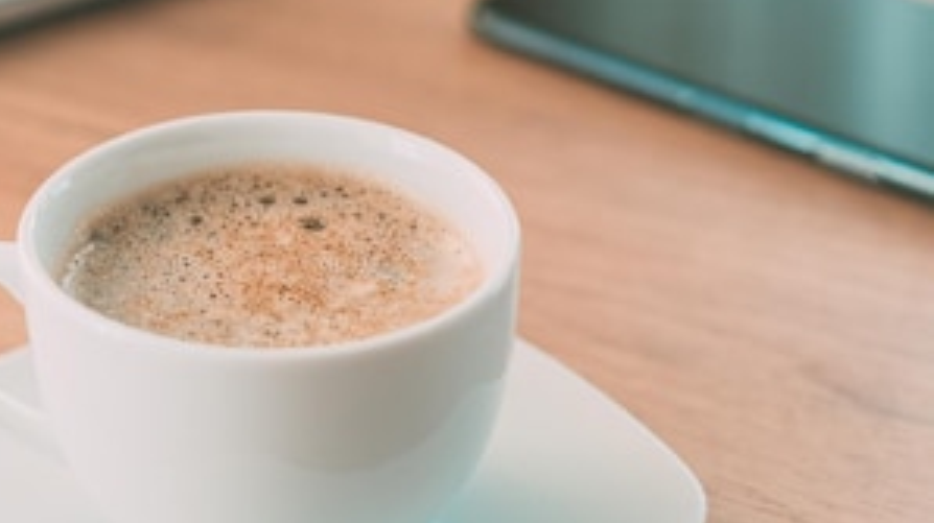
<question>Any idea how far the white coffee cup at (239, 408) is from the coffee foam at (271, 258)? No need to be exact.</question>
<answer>Best guess: 56 millimeters.</answer>
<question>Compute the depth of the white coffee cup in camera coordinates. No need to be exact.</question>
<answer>651 millimeters or so.</answer>
